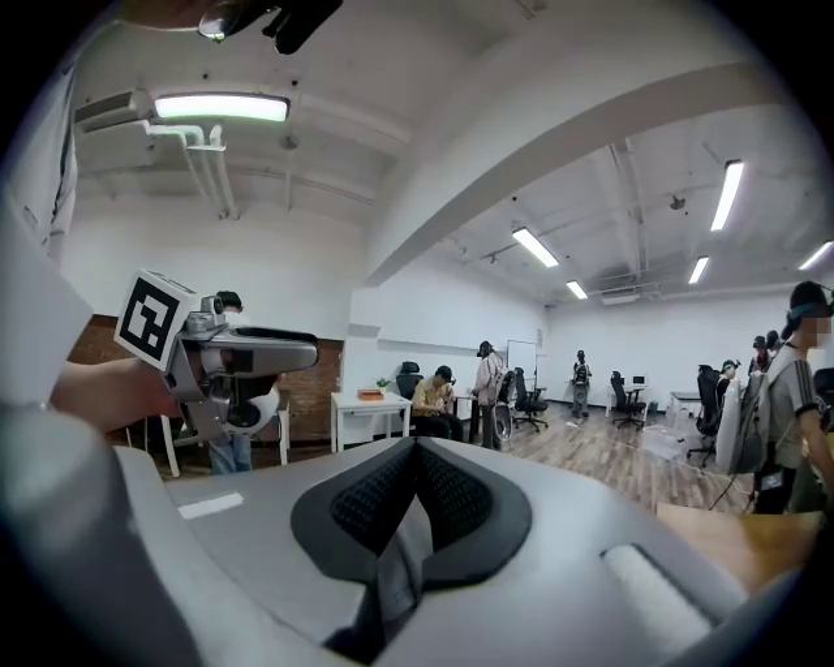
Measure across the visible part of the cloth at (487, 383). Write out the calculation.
Real size ≈ 71.9 cm
Edge pixels: (483, 406), (493, 352)
Size in the image = √((493 − 483)² + (406 − 352)²) = 55 px
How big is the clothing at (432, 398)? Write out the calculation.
Real size ≈ 44.6 cm
Edge pixels: (432, 382), (432, 416)
Size in the image = 416 − 382 = 34 px
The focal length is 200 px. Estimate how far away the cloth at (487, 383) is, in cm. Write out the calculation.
Distance from the camera = focal length × real size / size in the image = 200 × 71.9 / 55 = 261.5 cm
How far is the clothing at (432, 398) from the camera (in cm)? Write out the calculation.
Distance from the camera = focal length × real size / size in the image = 200 × 44.6 / 34 = 262.4 cm
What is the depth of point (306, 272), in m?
2.32
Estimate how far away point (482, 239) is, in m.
3.17
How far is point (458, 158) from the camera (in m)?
0.98
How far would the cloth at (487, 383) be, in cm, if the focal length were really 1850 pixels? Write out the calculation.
Distance from the camera = focal length × real size / size in the image = 1850 × 71.9 / 55 = 2418.5 cm
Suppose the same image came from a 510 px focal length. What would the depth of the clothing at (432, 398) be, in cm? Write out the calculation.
Distance from the camera = focal length × real size / size in the image = 510 × 44.6 / 34 = 669.0 cm
